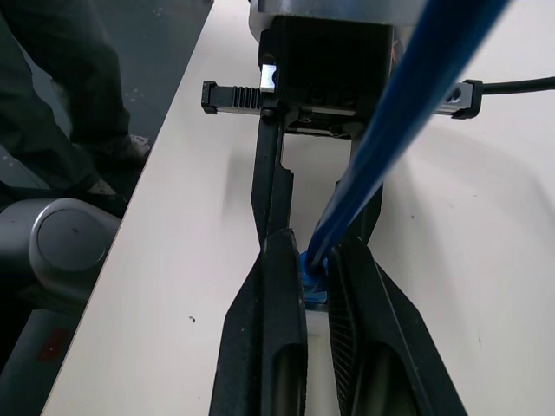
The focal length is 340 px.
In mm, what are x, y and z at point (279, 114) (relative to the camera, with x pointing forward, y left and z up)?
(123, -2, 33)

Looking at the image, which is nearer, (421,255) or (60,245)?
(421,255)

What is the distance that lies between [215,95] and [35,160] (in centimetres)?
85.7

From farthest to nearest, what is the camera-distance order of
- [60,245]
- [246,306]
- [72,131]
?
1. [72,131]
2. [60,245]
3. [246,306]

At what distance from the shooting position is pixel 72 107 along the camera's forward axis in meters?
0.806

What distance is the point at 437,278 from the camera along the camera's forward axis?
0.155 m

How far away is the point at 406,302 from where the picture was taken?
6.8cm

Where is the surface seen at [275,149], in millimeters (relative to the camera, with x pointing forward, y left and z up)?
(123, -1, 21)

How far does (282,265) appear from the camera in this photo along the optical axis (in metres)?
0.074

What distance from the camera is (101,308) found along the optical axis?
0.496ft

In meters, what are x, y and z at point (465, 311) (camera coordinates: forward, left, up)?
(0.147, -0.083, -0.045)

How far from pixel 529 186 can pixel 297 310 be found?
182 mm

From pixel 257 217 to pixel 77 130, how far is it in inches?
34.52

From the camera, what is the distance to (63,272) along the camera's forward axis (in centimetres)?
28.5

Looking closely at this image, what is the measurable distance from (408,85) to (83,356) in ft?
0.520

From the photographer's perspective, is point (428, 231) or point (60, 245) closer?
point (428, 231)

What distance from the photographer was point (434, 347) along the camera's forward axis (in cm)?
6.1

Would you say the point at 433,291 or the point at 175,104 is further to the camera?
the point at 175,104

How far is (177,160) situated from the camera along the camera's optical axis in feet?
0.631

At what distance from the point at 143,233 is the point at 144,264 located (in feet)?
0.055

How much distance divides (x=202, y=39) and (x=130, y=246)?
0.166 meters

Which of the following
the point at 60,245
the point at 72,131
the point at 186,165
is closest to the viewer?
the point at 186,165

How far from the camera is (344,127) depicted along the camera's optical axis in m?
0.132
